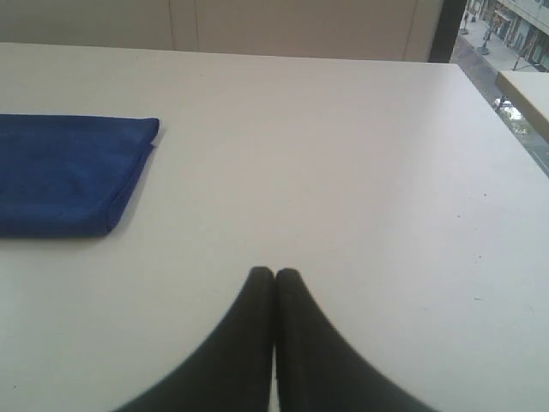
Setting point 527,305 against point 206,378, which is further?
point 527,305

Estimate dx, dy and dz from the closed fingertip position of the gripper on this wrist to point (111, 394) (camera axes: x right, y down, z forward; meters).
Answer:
(-0.094, 0.089, 0.130)

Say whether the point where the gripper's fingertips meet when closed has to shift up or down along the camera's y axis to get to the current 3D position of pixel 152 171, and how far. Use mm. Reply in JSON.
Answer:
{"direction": "up", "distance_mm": 49}

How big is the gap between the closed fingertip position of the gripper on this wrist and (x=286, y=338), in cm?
3.7

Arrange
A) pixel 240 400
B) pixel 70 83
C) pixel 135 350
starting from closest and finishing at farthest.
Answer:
pixel 240 400, pixel 135 350, pixel 70 83

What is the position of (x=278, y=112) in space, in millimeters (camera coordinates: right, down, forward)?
(6, -98, 546)

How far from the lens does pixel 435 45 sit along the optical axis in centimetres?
98.8

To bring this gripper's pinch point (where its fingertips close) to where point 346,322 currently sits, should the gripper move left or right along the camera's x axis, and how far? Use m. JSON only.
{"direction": "right", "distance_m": 0.052}

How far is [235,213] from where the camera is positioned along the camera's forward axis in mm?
384

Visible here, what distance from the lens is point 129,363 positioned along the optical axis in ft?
0.872

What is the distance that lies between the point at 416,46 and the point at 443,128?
0.507 metres

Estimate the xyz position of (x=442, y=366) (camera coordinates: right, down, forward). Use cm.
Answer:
(10.6, 11.3, 26.9)

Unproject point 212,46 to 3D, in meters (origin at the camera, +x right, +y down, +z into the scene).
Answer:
(-0.135, -0.311, 0.938)

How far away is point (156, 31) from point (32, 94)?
0.421 meters

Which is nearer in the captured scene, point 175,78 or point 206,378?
point 206,378

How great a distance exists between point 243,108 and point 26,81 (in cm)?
31.5

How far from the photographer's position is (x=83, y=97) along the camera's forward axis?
1.845 ft

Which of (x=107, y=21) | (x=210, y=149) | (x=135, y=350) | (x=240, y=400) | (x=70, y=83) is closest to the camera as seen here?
(x=240, y=400)

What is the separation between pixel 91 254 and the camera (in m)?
0.339

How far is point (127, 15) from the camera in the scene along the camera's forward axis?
35.34 inches

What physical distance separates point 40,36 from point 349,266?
0.911 metres

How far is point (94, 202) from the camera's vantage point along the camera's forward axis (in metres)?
0.371

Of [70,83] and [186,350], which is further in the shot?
[70,83]

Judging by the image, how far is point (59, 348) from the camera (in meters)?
0.273

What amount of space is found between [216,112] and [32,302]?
12.29 inches

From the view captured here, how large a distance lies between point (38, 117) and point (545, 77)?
2.484ft

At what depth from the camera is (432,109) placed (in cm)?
56.3
